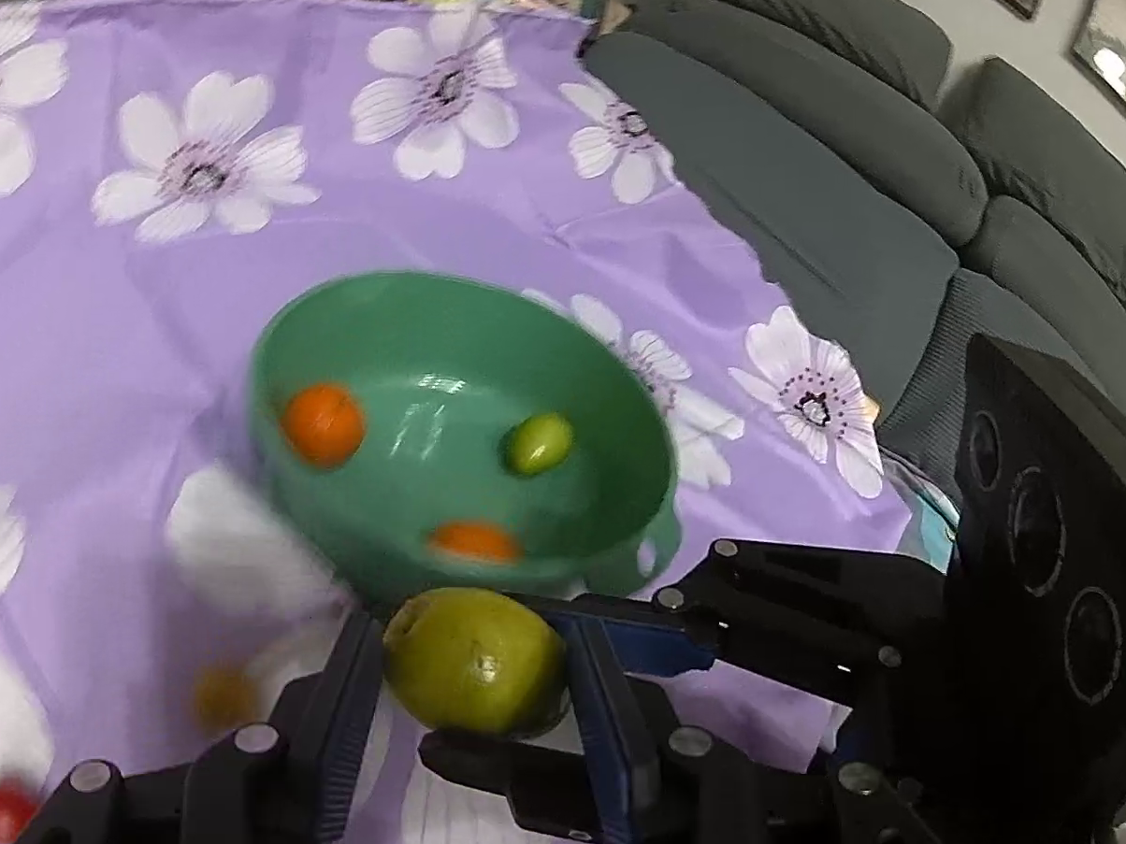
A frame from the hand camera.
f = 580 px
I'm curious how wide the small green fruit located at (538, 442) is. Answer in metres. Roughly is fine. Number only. 0.04
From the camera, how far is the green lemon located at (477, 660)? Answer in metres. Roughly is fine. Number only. 0.11
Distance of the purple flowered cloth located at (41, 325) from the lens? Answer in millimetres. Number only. 285
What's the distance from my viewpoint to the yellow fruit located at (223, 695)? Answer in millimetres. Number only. 186
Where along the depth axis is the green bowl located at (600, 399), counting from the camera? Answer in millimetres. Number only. 324
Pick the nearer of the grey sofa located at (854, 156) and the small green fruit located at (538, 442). small green fruit
